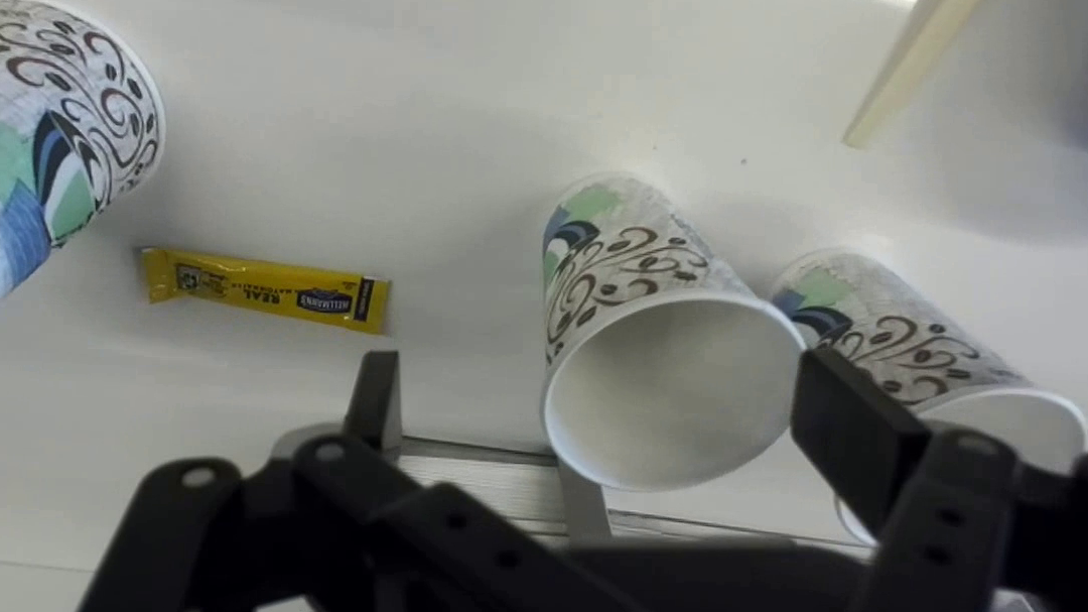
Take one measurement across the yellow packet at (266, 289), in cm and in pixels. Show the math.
Actual span: about 11.3 cm
Opposite edges: (142, 272), (386, 307)
Span in pixels = sqrt((386 - 142)^2 + (307 - 272)^2) = 246 px
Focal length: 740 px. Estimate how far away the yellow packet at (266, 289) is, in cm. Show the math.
Depth = focal length * actual span / span in pixels = 740 * 11.3 / 246 = 34.0 cm
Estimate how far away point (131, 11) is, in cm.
28.1
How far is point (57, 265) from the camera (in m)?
0.34
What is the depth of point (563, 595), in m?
0.07
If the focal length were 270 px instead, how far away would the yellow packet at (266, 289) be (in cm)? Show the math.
Depth = focal length * actual span / span in pixels = 270 * 11.3 / 246 = 12.4 cm
